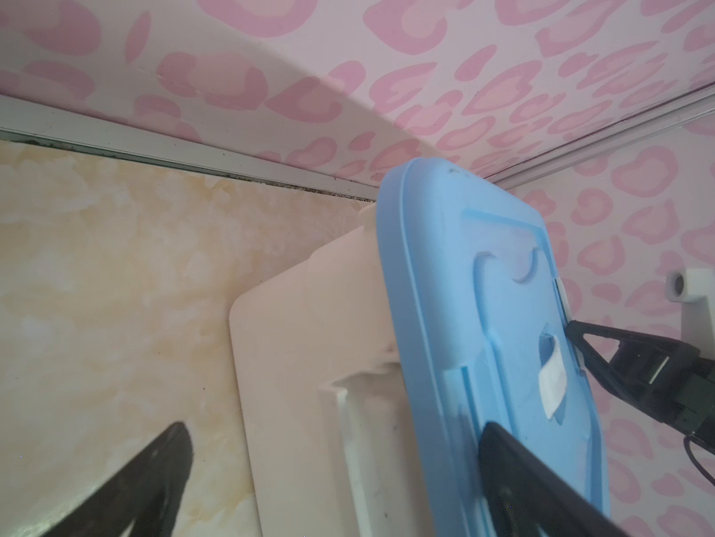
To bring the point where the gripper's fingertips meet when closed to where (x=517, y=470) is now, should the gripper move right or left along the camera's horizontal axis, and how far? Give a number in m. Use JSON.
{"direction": "right", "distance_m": 0.049}

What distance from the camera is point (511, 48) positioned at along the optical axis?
0.266m

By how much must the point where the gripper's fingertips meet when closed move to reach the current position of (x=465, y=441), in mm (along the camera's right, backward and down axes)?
(42, -1, -2)

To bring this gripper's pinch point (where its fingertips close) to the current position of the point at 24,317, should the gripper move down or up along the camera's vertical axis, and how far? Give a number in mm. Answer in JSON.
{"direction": "up", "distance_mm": 27}

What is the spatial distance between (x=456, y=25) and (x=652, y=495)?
72.2 centimetres

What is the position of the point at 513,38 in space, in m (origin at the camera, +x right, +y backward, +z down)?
(0.125, -0.255, -0.174)

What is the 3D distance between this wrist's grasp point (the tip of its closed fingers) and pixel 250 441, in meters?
0.145

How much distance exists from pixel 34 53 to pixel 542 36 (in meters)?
0.356

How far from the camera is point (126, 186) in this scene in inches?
7.38

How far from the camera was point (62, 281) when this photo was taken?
15.3 centimetres

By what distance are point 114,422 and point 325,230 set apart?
24.2cm

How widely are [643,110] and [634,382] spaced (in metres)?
0.407

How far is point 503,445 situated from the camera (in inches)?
3.32

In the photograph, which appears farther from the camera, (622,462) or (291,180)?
(622,462)

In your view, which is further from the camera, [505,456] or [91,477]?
[91,477]

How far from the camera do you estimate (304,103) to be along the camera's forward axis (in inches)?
9.93

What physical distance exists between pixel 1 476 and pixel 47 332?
62 mm

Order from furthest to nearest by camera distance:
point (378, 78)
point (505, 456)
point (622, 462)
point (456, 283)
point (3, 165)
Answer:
point (622, 462), point (378, 78), point (3, 165), point (456, 283), point (505, 456)

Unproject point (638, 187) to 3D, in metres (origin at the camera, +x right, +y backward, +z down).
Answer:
(0.445, -0.522, -0.121)

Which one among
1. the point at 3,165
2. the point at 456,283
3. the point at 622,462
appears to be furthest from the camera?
the point at 622,462

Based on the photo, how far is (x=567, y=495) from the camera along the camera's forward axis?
68mm

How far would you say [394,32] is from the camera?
0.695 feet

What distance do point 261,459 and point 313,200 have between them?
237 mm

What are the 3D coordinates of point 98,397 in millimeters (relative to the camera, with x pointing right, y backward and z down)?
(-146, -155, 67)

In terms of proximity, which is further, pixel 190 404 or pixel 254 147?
pixel 254 147

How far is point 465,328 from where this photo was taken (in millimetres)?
102

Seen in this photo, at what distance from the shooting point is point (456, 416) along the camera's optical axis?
9.5 cm
